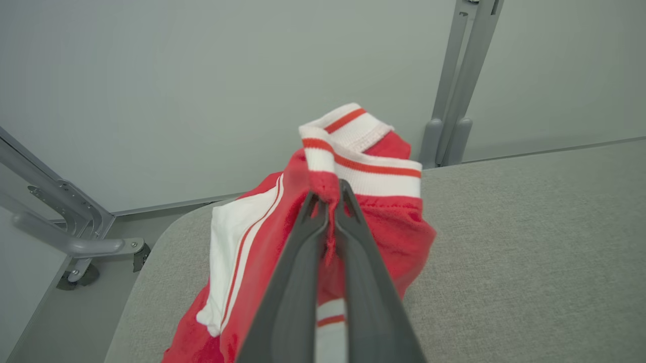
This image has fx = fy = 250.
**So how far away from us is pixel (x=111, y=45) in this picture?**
421 mm

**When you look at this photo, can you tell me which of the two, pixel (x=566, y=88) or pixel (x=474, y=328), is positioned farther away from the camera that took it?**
Pixel (x=566, y=88)

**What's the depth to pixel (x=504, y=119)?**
600 mm

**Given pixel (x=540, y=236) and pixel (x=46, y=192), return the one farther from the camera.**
Pixel (x=46, y=192)

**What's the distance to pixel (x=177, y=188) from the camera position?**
700 mm

